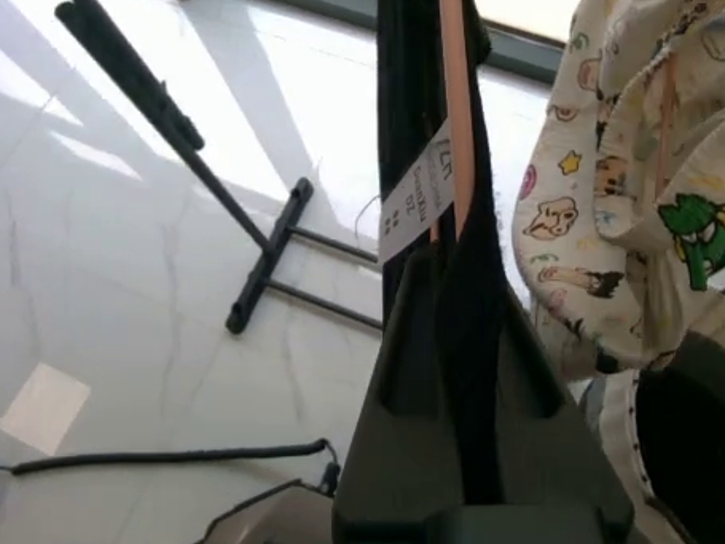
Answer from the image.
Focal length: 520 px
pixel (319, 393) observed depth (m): 1.21
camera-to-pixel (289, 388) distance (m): 1.23
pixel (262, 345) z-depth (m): 1.27
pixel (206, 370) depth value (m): 1.28
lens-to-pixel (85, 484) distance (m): 1.25
